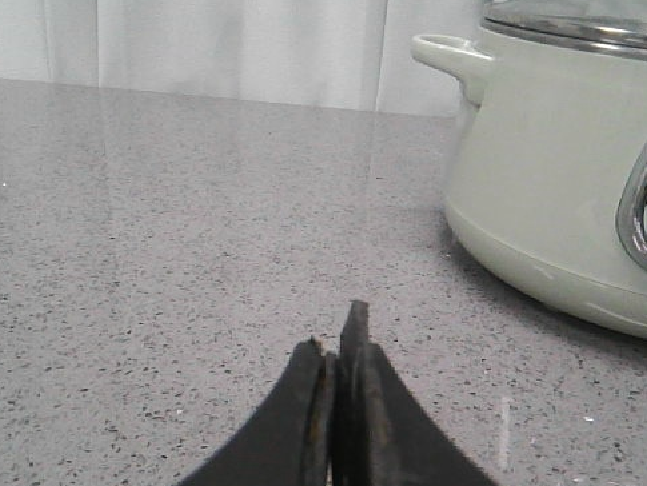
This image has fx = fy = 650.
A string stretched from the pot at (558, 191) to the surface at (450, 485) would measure 9.5 in.
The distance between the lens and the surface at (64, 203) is 16.7 in.
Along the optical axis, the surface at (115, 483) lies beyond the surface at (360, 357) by 3.9 in.
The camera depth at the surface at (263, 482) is 2.7 in.
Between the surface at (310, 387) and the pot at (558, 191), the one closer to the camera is the surface at (310, 387).
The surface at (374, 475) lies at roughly 2.9 in from the camera.
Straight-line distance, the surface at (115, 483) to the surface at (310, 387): 5.4 in.
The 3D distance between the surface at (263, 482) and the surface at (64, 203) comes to 15.5 in.
